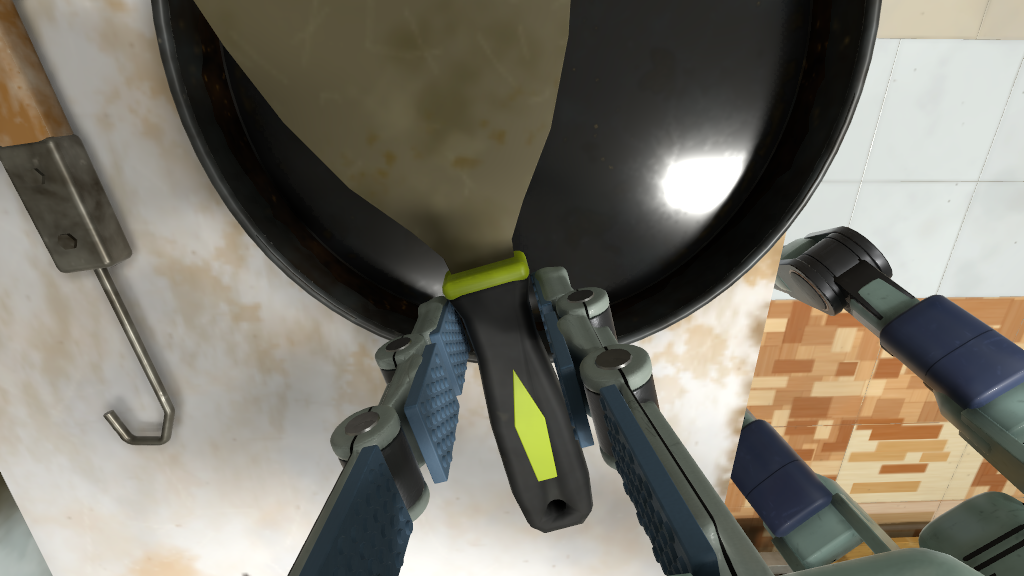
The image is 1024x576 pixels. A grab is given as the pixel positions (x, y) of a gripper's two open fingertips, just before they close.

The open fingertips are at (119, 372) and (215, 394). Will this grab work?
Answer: Yes

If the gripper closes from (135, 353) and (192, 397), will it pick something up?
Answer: No

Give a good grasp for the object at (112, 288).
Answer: [[125, 354], [186, 366]]

